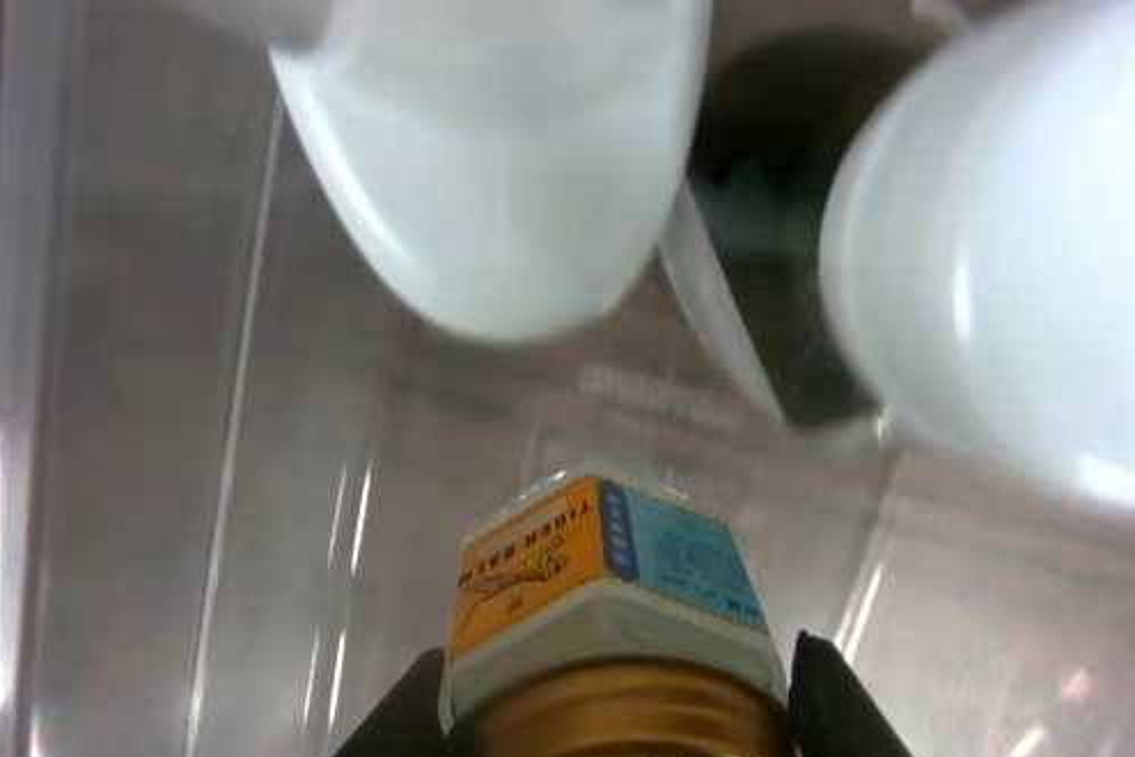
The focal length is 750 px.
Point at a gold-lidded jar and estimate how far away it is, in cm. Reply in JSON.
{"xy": [633, 742], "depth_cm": 6.8}
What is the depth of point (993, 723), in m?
0.179
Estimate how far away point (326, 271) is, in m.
0.151
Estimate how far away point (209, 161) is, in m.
0.146
